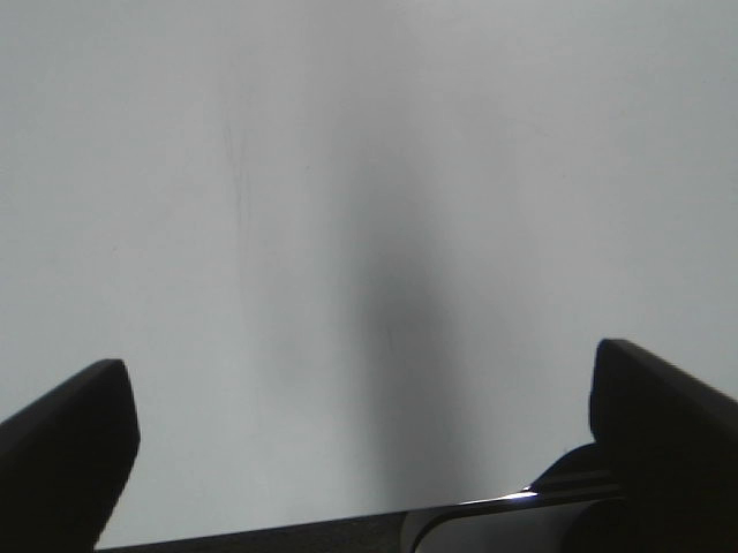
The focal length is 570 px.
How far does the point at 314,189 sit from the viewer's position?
1.180 ft

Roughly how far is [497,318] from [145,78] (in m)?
0.268

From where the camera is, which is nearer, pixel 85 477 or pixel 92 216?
pixel 85 477

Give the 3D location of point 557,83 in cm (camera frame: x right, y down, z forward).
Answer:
(12.4, -10.9, 37.2)

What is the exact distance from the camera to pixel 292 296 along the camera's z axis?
1.153ft

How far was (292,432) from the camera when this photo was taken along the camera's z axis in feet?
1.120

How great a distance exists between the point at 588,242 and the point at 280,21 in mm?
243

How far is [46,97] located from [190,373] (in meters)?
0.196

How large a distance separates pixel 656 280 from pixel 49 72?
1.324 feet

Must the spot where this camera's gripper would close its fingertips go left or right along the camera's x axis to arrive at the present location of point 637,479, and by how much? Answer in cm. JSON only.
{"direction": "right", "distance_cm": 5.0}

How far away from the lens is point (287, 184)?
14.15 inches

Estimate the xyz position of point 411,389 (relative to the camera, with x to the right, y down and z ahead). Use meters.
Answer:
(0.027, 0.084, 0.346)

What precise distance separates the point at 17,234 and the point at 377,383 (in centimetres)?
23.8

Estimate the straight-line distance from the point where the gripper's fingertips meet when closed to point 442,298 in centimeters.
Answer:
23.8

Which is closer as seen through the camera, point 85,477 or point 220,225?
point 85,477

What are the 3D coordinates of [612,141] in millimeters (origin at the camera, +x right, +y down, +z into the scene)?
(158, -71, 368)

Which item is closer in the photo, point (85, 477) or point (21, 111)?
point (85, 477)

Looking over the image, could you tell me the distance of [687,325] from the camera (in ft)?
1.166

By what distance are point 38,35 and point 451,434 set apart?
14.15 inches

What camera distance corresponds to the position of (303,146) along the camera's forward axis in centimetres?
36.2

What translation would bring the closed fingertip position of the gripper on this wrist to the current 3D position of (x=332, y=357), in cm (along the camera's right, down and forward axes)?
(-2.1, 3.3, 22.7)

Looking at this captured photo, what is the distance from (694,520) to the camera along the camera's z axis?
90mm

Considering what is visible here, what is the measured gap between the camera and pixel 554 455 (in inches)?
13.53

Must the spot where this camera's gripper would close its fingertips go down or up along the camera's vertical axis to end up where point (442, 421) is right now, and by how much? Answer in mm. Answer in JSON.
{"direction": "down", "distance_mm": 71}

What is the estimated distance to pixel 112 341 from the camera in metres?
0.345
